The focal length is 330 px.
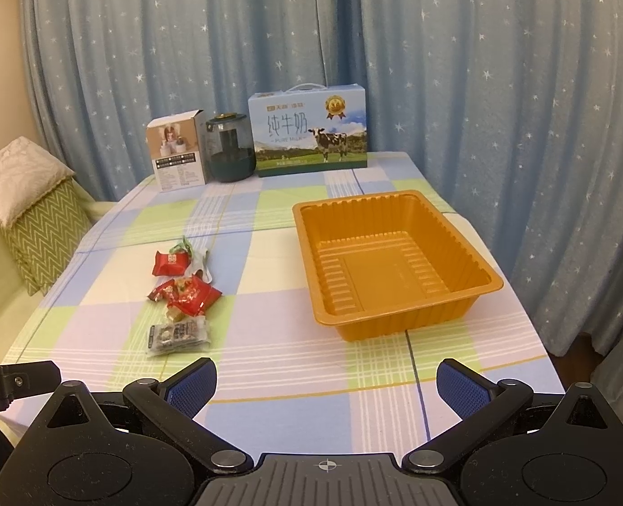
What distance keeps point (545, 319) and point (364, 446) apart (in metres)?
1.220

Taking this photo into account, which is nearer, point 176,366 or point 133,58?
point 176,366

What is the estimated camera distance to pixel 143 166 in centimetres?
132.5

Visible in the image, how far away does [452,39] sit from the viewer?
0.736m

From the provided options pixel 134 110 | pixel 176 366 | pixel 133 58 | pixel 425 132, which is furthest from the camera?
pixel 134 110

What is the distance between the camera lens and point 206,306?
0.436 metres

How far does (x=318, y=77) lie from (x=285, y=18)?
0.203 m

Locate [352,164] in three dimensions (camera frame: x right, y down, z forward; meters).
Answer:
(0.102, -0.222, 0.827)

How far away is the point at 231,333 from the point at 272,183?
473 millimetres

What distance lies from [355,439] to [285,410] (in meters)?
0.077

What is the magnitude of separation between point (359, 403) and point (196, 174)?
0.713m

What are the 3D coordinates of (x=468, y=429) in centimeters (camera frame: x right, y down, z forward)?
(3.4, 3.8, 6.1)

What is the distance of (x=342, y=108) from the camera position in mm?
751

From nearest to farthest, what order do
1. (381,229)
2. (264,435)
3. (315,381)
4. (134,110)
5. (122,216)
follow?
(264,435), (315,381), (381,229), (122,216), (134,110)

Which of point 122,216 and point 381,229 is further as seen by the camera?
point 122,216

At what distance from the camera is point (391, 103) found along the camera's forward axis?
905 millimetres

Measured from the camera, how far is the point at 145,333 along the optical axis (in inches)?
16.45

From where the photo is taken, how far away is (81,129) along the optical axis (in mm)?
1259

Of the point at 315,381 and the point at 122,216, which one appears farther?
the point at 122,216

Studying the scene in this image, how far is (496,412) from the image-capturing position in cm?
6.6

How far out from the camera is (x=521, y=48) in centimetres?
67.9

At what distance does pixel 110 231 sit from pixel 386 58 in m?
0.840

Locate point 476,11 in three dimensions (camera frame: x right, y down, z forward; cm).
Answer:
(43.3, -67.4, 66.5)
